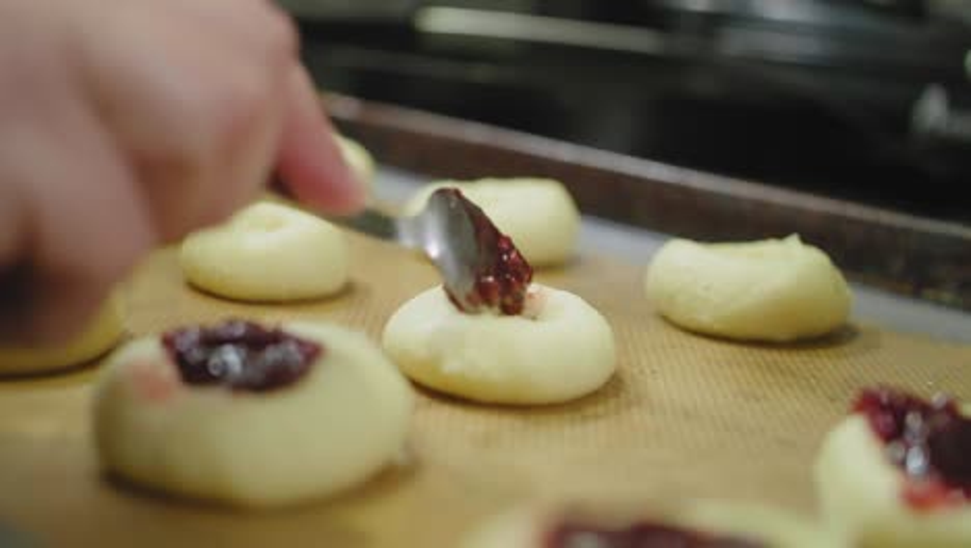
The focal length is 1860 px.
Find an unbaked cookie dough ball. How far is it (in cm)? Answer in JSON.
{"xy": [252, 414], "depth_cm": 35.5}
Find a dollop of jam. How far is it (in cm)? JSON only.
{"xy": [239, 355], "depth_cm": 37.0}
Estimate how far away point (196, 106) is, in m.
0.30
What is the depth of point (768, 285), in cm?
45.9
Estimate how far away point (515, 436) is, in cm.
39.1
